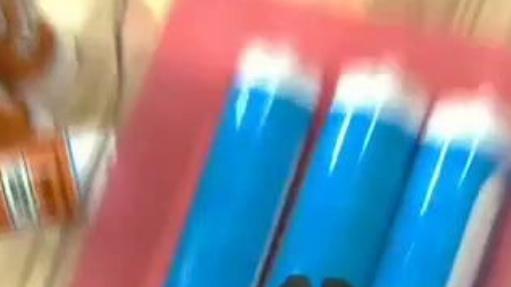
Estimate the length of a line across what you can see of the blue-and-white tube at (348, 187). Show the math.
True size ~ 4.4 cm
Opposite edges: (306, 173), (396, 204)
Size in the image = sqrt((396 - 306)**2 + (204 - 173)**2) = 95 px
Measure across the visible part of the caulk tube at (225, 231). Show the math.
True size ~ 4.2 cm
Opposite edges: (185, 218), (268, 246)
Size in the image = sqrt((268 - 185)**2 + (246 - 218)**2) = 88 px
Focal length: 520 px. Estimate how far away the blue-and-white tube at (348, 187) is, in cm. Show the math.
Depth = focal length * true size / size in the image = 520 * 4.4 / 95 = 24.1 cm
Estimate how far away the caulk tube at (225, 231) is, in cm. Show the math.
Depth = focal length * true size / size in the image = 520 * 4.2 / 88 = 24.8 cm
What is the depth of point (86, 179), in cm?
26.1
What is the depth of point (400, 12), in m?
0.284
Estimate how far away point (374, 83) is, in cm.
24.3
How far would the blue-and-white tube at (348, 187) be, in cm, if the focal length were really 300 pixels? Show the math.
Depth = focal length * true size / size in the image = 300 * 4.4 / 95 = 13.9 cm
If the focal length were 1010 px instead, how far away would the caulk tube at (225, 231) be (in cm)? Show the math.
Depth = focal length * true size / size in the image = 1010 * 4.2 / 88 = 48.2 cm
